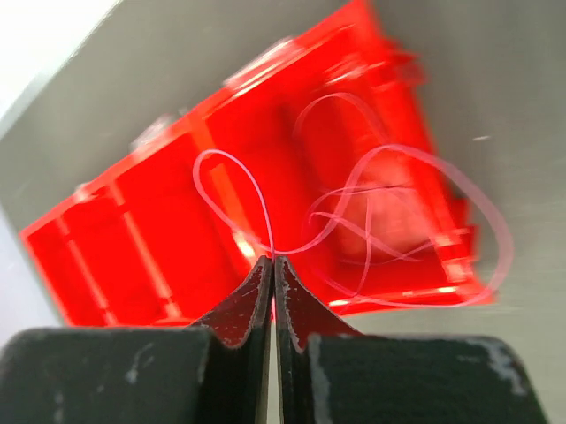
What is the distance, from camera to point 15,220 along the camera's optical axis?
633mm

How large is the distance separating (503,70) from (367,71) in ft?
0.310

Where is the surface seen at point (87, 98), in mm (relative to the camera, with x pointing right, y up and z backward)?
(-226, 135, -398)

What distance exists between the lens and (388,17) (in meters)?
0.211

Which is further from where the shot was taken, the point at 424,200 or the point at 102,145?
the point at 102,145

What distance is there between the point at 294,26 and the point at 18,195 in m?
0.590

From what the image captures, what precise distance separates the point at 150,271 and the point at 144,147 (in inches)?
4.34

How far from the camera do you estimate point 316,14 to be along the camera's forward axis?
23.3 cm

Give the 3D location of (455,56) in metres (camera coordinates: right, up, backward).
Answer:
(0.100, 0.092, -0.200)

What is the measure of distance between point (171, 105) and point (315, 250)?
19.9 cm

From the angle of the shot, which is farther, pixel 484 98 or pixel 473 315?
pixel 473 315

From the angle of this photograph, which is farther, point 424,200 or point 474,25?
point 474,25

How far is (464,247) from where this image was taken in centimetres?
16.0

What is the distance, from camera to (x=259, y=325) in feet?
0.254

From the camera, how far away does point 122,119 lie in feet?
1.238

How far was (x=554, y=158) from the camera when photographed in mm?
192

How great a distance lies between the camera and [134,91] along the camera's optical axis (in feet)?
1.155
